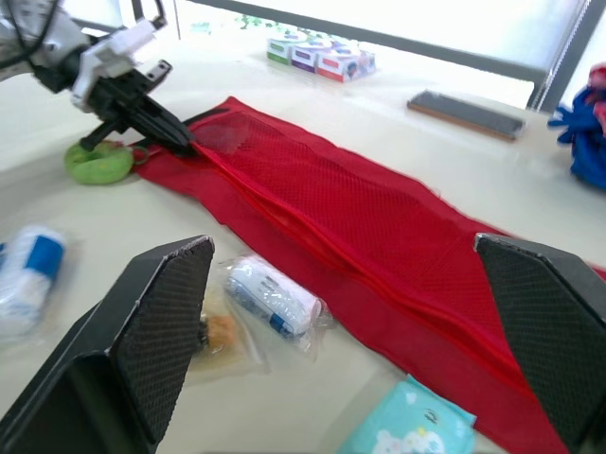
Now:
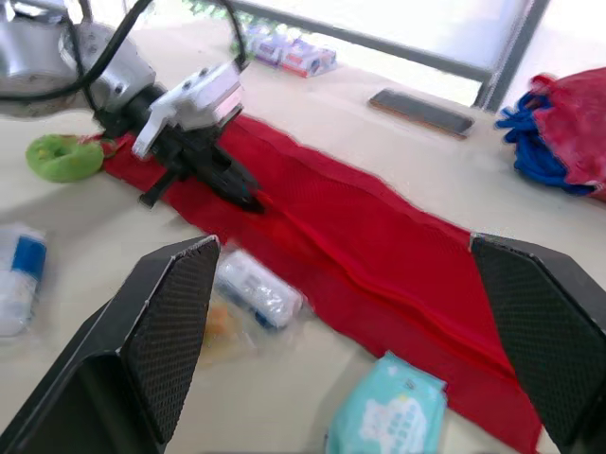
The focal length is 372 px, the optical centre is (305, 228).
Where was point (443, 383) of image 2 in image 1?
[474, 418]
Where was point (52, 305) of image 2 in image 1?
[63, 305]
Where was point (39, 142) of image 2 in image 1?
[75, 147]
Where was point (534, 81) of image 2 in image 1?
[594, 74]
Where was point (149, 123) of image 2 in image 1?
moved
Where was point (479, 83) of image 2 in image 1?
[532, 84]
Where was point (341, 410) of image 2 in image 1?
[350, 438]
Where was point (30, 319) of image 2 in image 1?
[39, 318]
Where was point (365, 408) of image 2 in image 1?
[375, 440]
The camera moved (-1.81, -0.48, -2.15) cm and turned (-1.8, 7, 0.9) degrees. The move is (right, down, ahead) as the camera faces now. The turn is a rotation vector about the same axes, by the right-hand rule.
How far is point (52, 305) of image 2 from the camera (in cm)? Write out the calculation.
Match in image 1: (63, 305)
Lens distortion: small
With the camera's turn undone = (63, 305) rotated by (1.8, -7, -0.9) degrees = (-4, 304)
Disparity in x = -4 - 52 = -56 px
Pixels from centre = -4 - 305 = -309 px
Depth = (focal length * move right - pixels from centre * move ahead) / disparity = (372 * (-1.81) - (-309) * (-2.15)) / (-56) = (-673.32 - 664.35) / (-56) = -1337.67 / (-56) = 23.9 cm
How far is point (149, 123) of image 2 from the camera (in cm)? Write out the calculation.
Match in image 1: it moved, so can't triangulate
Estimated depth ≈ 26.6 cm
